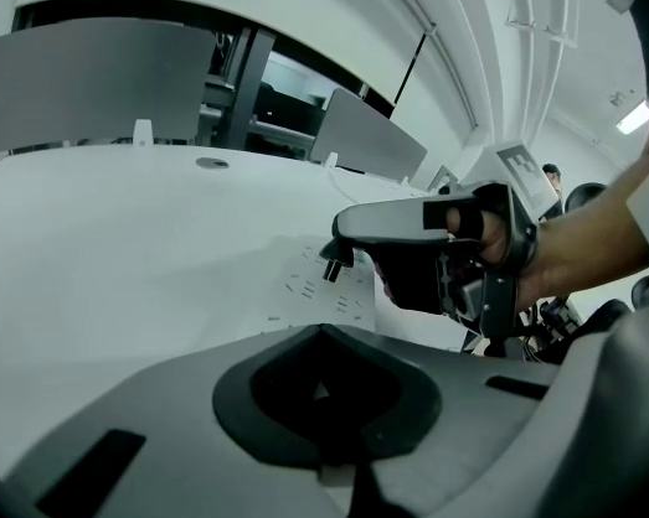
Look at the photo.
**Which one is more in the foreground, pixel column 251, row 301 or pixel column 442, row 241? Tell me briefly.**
Pixel column 442, row 241 is closer to the camera.

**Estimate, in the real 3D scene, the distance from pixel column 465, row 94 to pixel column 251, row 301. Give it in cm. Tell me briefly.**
Approximately 231.5 cm.

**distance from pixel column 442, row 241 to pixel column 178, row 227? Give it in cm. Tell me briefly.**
They're about 24.3 cm apart.

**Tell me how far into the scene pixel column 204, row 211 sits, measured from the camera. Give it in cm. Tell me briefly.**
20.3 cm from the camera.

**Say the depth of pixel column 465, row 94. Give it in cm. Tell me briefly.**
Close to 112.5 cm.

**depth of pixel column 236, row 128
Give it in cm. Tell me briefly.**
The camera is 57.8 cm from pixel column 236, row 128.

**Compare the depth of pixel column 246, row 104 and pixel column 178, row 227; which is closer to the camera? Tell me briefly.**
Pixel column 178, row 227, I think.

